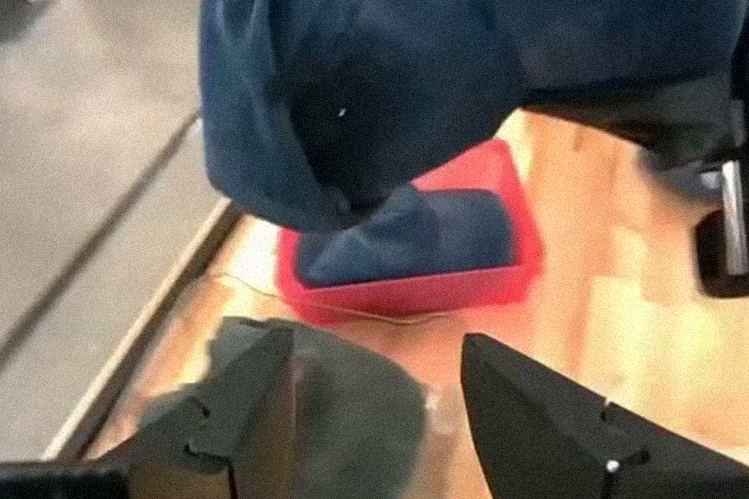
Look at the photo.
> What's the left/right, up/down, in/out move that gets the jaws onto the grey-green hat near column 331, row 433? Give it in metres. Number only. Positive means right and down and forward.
-0.014, 0.211, 0.249
